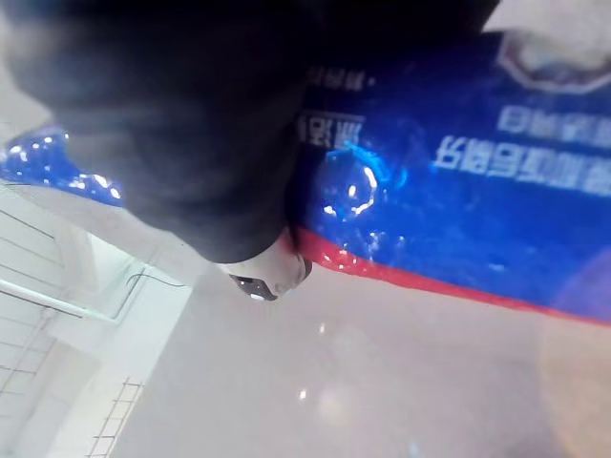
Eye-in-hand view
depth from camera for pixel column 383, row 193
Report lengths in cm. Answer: 8 centimeters
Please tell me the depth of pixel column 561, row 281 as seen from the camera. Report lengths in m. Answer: 0.07 meters
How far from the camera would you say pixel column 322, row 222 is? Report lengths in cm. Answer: 9 centimeters
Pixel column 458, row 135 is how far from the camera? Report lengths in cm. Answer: 7 centimeters
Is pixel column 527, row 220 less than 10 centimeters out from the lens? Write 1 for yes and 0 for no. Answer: 1
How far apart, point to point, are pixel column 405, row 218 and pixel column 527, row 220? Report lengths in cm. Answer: 3 centimeters
